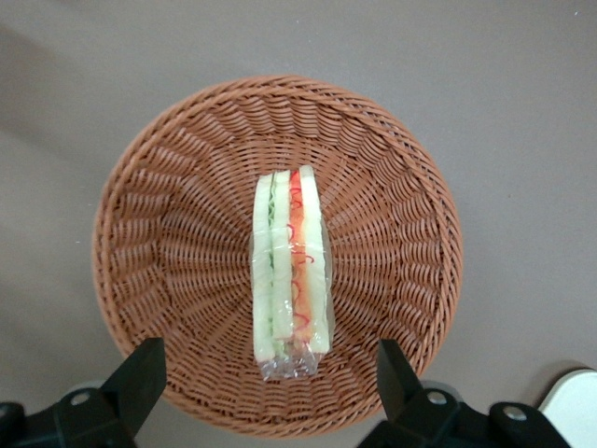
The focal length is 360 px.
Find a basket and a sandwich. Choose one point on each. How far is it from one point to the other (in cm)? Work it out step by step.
Basket: at (178, 186), depth ≈ 32.0 cm
Sandwich: at (289, 271), depth ≈ 22.7 cm
Offset in the image plane ≈ 12.0 cm
Depth offset = 32.0 - 22.7 = 9.3 cm
Total distance = √(offset in the image plane² + depth offset²) = √(12.0² + 9.3²) = 15.2 cm
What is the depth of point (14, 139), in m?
0.33
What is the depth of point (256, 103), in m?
0.28
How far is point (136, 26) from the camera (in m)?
0.31
